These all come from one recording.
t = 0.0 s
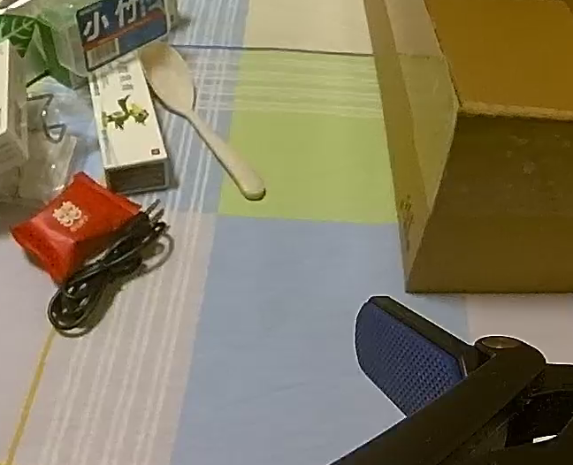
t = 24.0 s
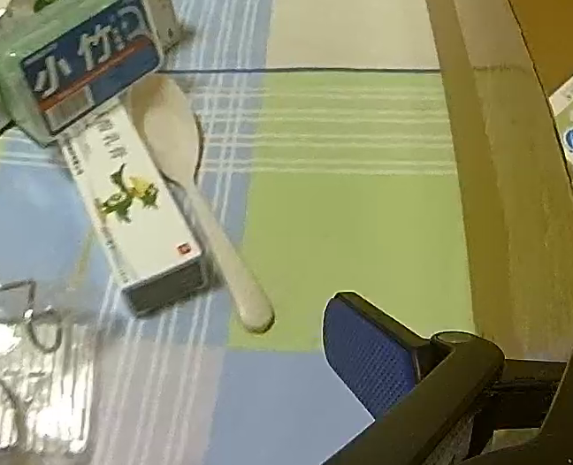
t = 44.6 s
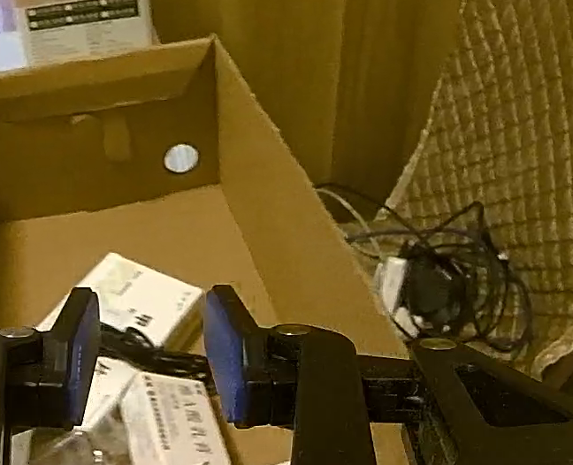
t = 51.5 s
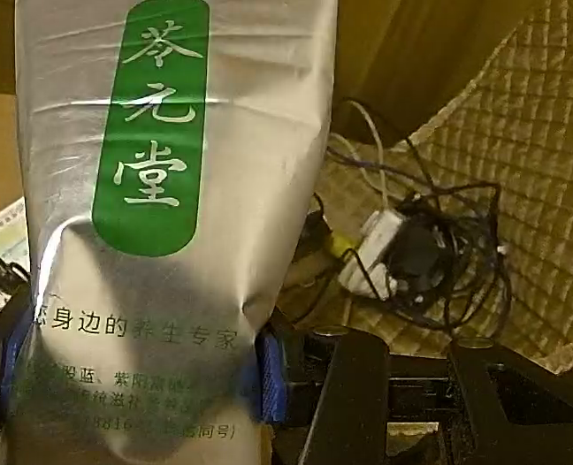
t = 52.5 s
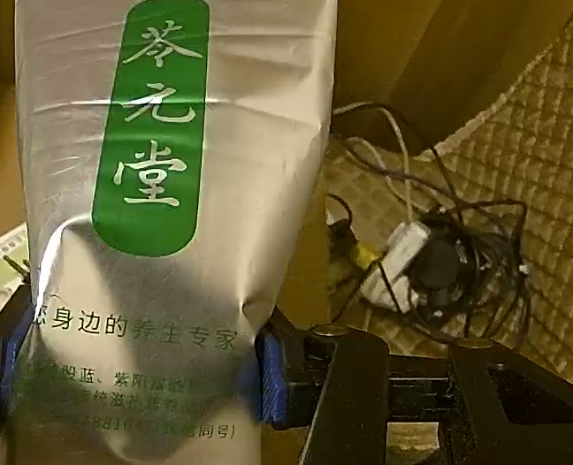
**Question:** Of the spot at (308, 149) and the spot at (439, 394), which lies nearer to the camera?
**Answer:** the spot at (439, 394)

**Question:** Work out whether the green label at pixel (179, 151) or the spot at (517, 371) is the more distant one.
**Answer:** the green label at pixel (179, 151)

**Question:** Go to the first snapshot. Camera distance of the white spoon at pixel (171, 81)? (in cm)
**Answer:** 45.8cm

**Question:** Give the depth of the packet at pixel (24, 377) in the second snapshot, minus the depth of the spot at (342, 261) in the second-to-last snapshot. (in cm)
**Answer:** -46.0cm

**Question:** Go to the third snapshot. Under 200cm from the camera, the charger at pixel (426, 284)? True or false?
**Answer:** true

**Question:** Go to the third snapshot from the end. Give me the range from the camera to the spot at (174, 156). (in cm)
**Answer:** 48.0cm

